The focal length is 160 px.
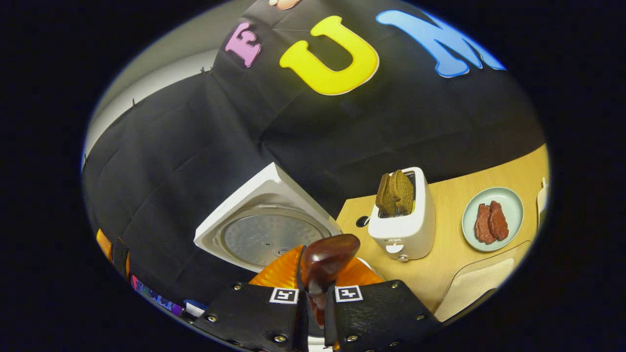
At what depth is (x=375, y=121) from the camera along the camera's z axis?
397 mm

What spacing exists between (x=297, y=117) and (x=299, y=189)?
0.44 m

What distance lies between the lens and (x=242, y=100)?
1.808ft

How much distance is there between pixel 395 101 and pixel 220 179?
85.8 cm

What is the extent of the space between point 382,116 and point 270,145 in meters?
0.52

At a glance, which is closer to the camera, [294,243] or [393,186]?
[294,243]

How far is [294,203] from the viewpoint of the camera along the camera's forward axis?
0.18m

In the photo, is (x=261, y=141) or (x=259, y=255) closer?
(x=259, y=255)

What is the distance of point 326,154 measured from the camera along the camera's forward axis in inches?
22.83

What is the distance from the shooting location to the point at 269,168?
172 millimetres

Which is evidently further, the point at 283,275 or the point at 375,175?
the point at 375,175

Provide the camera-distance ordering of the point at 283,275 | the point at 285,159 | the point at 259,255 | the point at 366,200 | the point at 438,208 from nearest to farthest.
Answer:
the point at 283,275
the point at 259,255
the point at 438,208
the point at 366,200
the point at 285,159

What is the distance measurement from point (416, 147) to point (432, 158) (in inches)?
2.54

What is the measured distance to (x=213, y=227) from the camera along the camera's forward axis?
17.6 cm

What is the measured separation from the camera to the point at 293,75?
0.41m

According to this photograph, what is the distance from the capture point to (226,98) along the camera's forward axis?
0.57m

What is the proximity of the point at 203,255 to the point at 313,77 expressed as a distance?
97.3 centimetres

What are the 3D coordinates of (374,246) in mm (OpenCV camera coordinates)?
(183, 232, 409)

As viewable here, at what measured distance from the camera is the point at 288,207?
0.18m

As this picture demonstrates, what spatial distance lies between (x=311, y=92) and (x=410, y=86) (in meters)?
0.30

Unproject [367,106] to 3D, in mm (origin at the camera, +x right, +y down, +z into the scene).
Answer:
(149, -230, 380)

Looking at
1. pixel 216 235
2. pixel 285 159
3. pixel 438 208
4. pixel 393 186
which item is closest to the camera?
pixel 216 235

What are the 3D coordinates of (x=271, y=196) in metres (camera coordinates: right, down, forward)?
(-0.047, 0.023, 0.170)
